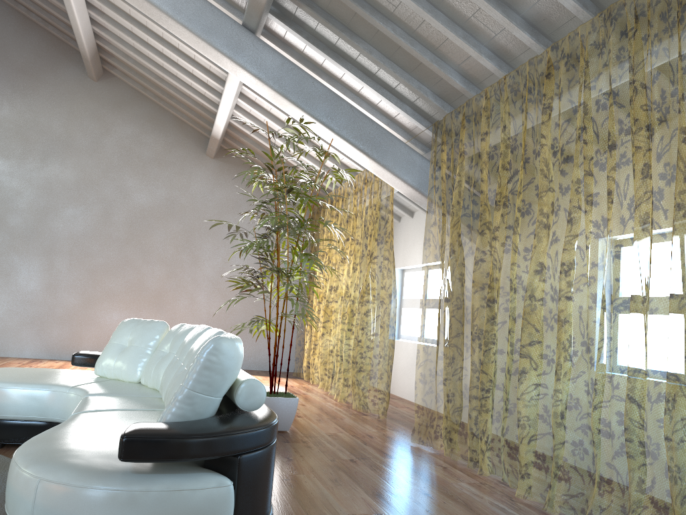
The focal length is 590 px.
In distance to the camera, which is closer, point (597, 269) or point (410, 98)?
point (410, 98)

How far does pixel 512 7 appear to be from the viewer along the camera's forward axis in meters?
3.56

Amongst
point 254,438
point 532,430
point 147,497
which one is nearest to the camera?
point 147,497

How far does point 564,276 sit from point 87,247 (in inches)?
365

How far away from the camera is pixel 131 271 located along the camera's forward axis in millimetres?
8757

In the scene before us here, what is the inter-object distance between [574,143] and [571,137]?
224 mm

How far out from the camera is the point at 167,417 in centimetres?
203

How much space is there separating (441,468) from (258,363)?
5.75m

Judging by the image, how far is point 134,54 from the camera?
295 inches

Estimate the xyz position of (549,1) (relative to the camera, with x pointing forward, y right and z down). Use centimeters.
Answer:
(337, 117, -145)

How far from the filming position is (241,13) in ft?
17.4

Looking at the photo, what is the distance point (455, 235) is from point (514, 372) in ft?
22.6

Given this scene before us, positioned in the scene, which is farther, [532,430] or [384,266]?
[384,266]

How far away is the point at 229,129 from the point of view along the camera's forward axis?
323 inches

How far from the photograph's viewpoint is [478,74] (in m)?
4.30

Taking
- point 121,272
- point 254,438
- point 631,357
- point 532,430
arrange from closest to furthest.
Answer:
point 254,438 → point 121,272 → point 631,357 → point 532,430

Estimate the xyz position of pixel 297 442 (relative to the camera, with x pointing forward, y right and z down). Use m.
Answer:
(4.23, -0.32, 1.31)

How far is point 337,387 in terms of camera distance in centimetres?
2129

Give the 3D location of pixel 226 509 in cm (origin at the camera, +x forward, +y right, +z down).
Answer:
(187, -37, 79)

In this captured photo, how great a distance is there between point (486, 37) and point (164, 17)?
2.60 metres

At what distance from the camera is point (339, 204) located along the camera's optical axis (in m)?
22.6

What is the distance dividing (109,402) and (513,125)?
8.08m

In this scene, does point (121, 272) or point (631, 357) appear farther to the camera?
point (631, 357)
